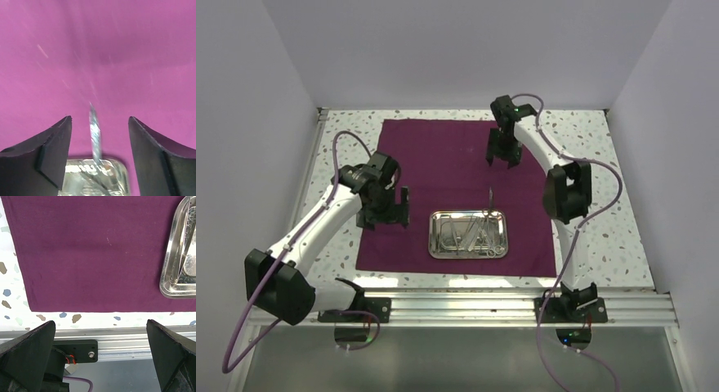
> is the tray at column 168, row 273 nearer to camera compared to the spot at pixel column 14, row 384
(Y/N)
N
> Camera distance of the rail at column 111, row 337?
34.0 cm
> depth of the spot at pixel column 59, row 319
31.0 cm
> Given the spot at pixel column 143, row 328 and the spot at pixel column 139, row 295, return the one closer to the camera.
the spot at pixel column 139, row 295
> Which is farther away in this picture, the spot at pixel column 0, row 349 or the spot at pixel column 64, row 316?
the spot at pixel column 64, row 316
